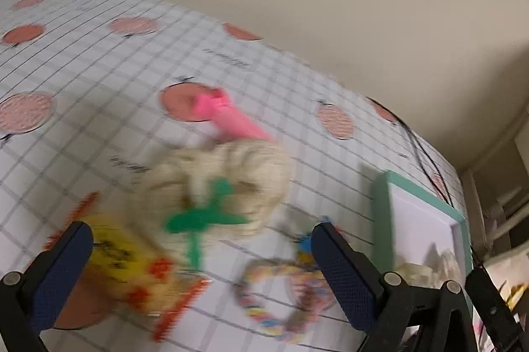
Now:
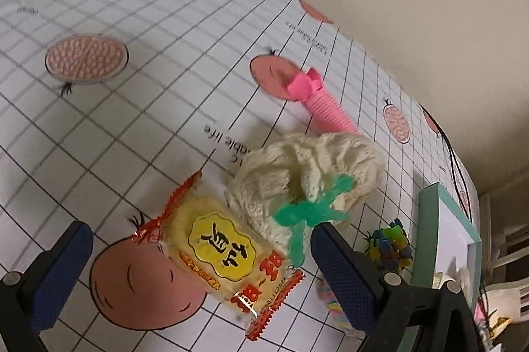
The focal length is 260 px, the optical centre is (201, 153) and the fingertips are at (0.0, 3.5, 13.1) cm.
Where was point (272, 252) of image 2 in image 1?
[160, 257]
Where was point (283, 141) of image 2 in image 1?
[170, 158]
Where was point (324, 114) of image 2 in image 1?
[232, 127]
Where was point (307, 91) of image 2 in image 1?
[209, 109]
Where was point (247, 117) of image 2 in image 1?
[152, 143]
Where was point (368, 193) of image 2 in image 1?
[281, 194]
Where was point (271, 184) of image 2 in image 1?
[163, 198]
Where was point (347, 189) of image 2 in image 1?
[228, 192]
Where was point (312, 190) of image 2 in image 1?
[195, 198]
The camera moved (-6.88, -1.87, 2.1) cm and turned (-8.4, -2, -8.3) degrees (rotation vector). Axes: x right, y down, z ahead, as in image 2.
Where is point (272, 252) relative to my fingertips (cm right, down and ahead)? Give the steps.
Same point in image 1: (160, 257)
Lens distortion: too large to triangulate
Estimated depth ≈ 13.9 cm
Right of the camera ≈ 4.2 cm
Down from the camera ≈ 5.7 cm
Offset = (right, down, depth) - fingertips = (4.2, 5.7, 13.9) - (0.0, 3.5, 13.1) = (4.2, 2.2, 0.8) cm
Would closing now pinch that exact spot? no
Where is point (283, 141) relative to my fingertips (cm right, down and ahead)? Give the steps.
Same point in image 1: (170, 158)
Lens distortion: small
Corrected for the turn = (170, 158) rotated by (8.4, 2, 8.3) degrees = (181, 116)
Disparity in x = 181 - 283 = -102 px
Pixels from centre = 181 - 201 = -20 px
Depth = (focal length * move right - pixels from centre * move ahead) / disparity = (260 * (-6.88) - (-20) * 2.1) / (-102) = (-1788.8 - (-42)) / (-102) = -1746.8 / (-102) = 17.1 cm
Right of the camera ≈ 5.6 cm
Down from the camera ≈ -0.8 cm
Offset = (right, down, depth) - fingertips = (5.6, -0.8, 17.1) - (0.0, 3.5, 13.1) = (5.6, -4.3, 4.0) cm
Would closing now pinch that exact spot? no
